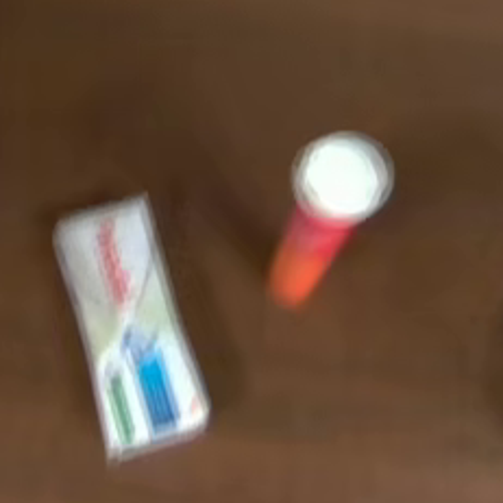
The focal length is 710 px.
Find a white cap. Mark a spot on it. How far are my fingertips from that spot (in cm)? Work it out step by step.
Where the fingertips would meet: at (186, 426), depth ≈ 9.5 cm
White cap: at (345, 177), depth ≈ 28.5 cm
Ahead = object depth - fingertip depth = 28.5 - 9.5 = 19.0 cm
Right of the fingertips ≈ 6.2 cm
Down from the fingertips ≈ -3.3 cm
Total distance = sqrt(ahead^2 + right^2 + down^2) = sqrt(19.0^2 + 6.2^2 + (-3.3)^2) = 20.3 cm
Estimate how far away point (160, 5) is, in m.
0.490
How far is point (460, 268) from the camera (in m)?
0.410
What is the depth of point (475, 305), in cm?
40.0
